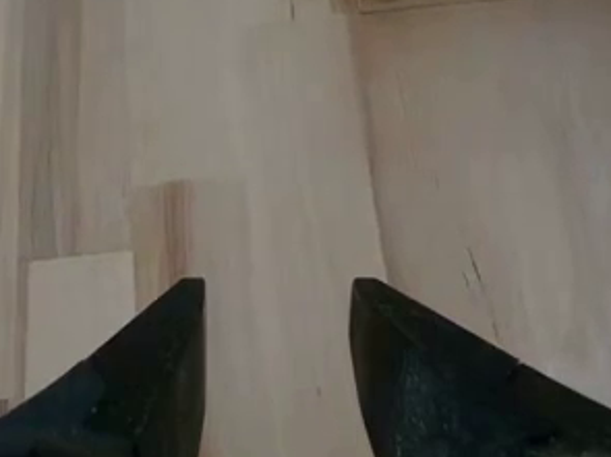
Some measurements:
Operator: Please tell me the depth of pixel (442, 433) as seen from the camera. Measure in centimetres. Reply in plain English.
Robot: Depth: 7.7 cm.
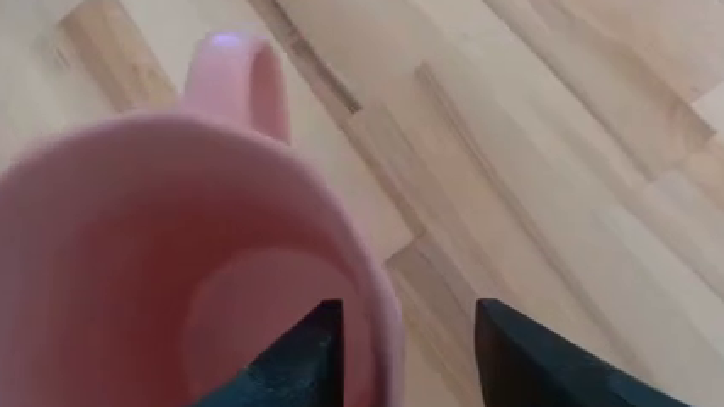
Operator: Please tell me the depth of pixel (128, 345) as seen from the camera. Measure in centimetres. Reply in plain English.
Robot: Depth: 14.4 cm.
